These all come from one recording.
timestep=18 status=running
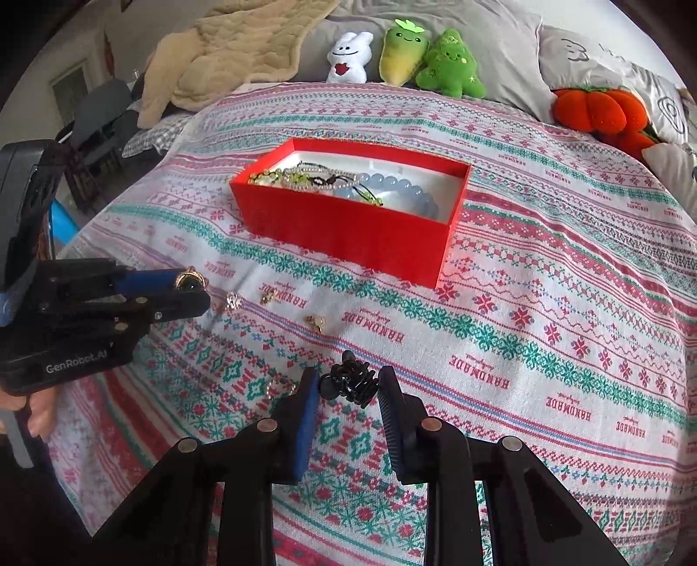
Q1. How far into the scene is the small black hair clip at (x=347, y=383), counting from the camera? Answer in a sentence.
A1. Looking through the camera, the small black hair clip at (x=347, y=383) is about 113 mm away.

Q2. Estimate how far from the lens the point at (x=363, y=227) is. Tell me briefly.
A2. The camera depth at the point at (x=363, y=227) is 165 mm.

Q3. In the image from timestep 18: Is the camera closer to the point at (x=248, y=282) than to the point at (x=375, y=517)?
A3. No

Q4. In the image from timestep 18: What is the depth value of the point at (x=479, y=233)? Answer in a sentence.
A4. The camera sees the point at (x=479, y=233) at a depth of 206 mm.

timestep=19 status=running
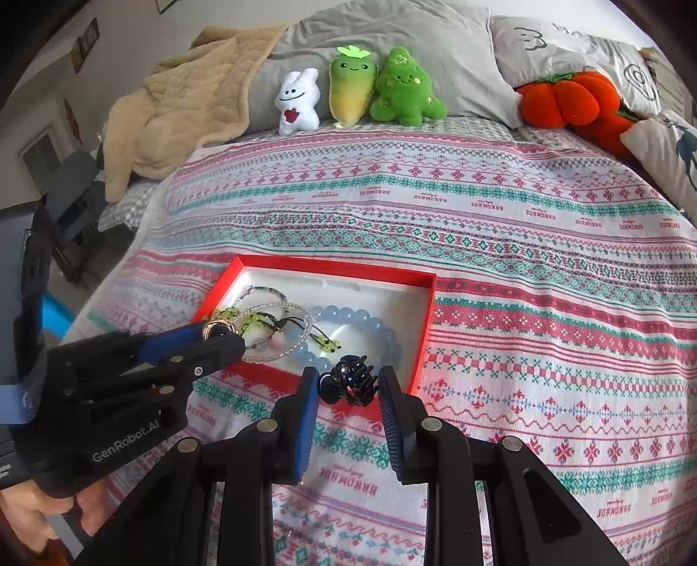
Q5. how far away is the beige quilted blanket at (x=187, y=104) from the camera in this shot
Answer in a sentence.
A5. In camera coordinates, the beige quilted blanket at (x=187, y=104) has a depth of 586 mm.

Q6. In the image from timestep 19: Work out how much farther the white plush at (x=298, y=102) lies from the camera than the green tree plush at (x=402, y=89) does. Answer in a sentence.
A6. Depth-wise, the white plush at (x=298, y=102) exceeds the green tree plush at (x=402, y=89) by 79 mm.

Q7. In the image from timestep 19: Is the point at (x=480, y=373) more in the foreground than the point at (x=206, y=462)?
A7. No

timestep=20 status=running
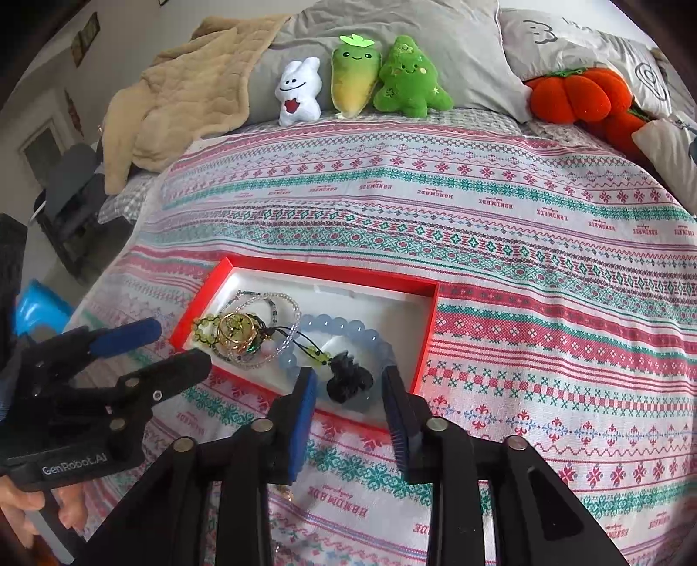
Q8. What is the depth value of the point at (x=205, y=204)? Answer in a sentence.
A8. The z-distance from the camera to the point at (x=205, y=204) is 371 mm.

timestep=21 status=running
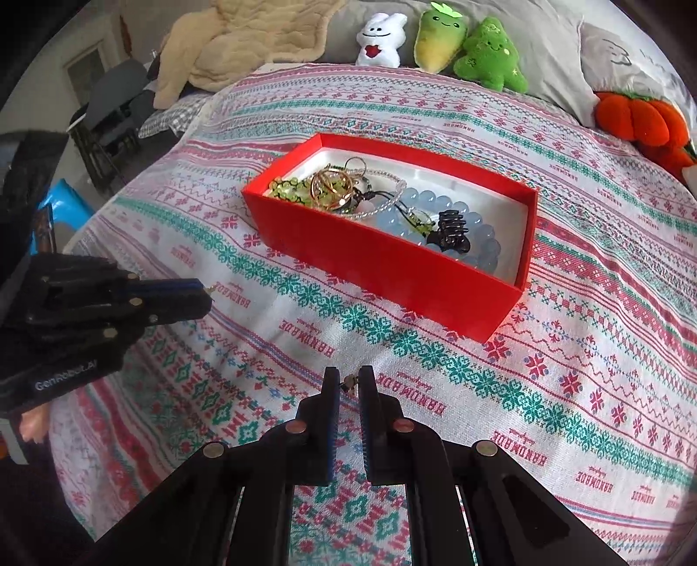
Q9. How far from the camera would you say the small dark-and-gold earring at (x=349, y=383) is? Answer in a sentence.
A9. Looking through the camera, the small dark-and-gold earring at (x=349, y=383) is about 141 mm away.

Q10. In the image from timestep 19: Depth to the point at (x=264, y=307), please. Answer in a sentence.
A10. The point at (x=264, y=307) lies at roughly 202 mm from the camera.

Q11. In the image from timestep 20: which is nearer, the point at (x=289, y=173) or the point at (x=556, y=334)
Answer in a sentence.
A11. Between the point at (x=289, y=173) and the point at (x=556, y=334), the one more in the foreground is the point at (x=556, y=334).

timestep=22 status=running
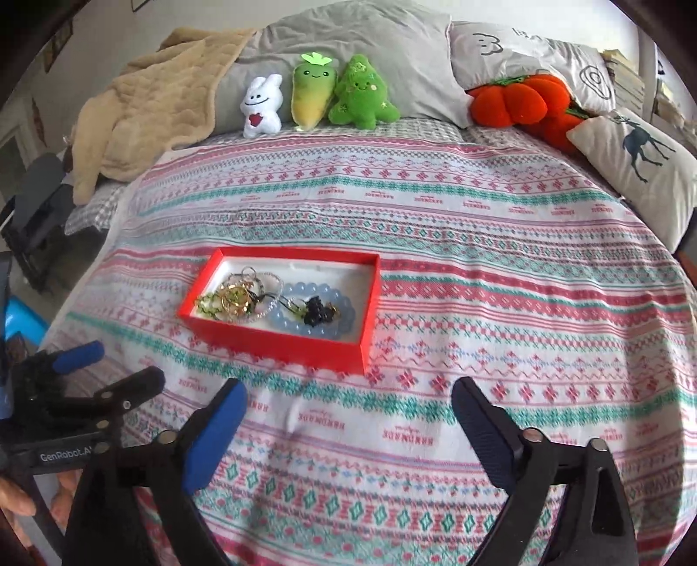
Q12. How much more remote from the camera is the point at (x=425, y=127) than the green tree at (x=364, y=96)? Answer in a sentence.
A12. Behind the green tree at (x=364, y=96), at a greater camera distance, sits the point at (x=425, y=127), by 72 mm.

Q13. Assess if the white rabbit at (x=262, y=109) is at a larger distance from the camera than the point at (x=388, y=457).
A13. Yes

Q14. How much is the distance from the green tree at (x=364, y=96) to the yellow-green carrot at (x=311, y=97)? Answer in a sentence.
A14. The 3D distance between the green tree at (x=364, y=96) and the yellow-green carrot at (x=311, y=97) comes to 126 mm.

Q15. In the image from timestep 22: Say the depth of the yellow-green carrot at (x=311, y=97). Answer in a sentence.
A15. Judging by eye, the yellow-green carrot at (x=311, y=97) is 484 mm from the camera.

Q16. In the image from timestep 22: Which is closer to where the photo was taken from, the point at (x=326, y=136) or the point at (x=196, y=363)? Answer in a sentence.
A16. Looking at the point at (x=326, y=136) and the point at (x=196, y=363), what sits nearer the lens is the point at (x=196, y=363).

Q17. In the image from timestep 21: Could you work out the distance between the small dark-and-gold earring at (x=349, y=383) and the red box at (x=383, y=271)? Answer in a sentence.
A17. The Euclidean distance from the small dark-and-gold earring at (x=349, y=383) to the red box at (x=383, y=271) measures 64 mm.

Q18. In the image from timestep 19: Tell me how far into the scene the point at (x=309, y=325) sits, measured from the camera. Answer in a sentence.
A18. In camera coordinates, the point at (x=309, y=325) has a depth of 181 mm.

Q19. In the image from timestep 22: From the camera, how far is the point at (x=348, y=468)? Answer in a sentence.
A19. In camera coordinates, the point at (x=348, y=468) has a depth of 178 mm.

